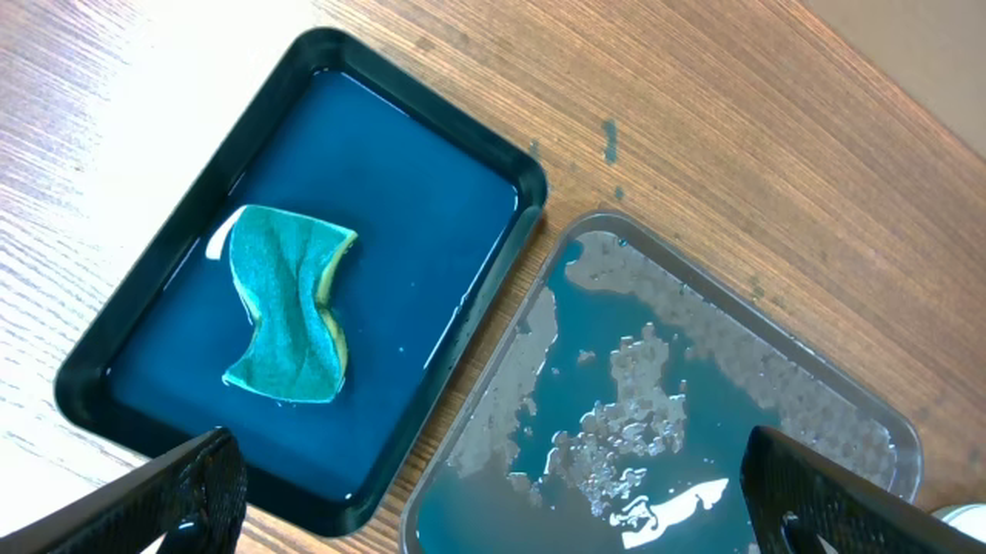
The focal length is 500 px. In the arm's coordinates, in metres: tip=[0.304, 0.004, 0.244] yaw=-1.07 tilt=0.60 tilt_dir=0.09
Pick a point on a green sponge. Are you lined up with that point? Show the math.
Green sponge: at (288, 246)
Going straight down, the gripper lands at: (393, 360)
Error right in the image: about -0.066 m
Error up in the image: about 0.069 m
Image right, in the arm's axes = (cos(yaw), sin(yaw)) = (cos(-1.07), sin(-1.07)) = (0.480, -0.877)
Image up, in the arm's axes = (-sin(yaw), cos(yaw)) = (0.877, 0.480)
Move = error right * image right + error up * image up = -0.066 * (0.480, -0.877) + 0.069 * (0.877, 0.480) = (0.029, 0.091) m
Target = tip + move = (0.304, 0.004) + (0.029, 0.091) = (0.333, 0.095) m
Distance to move = sqrt(0.029^2 + 0.091^2) = 0.096 m
Lined up (within 0.02 m)? 0.096 >= 0.02, so no
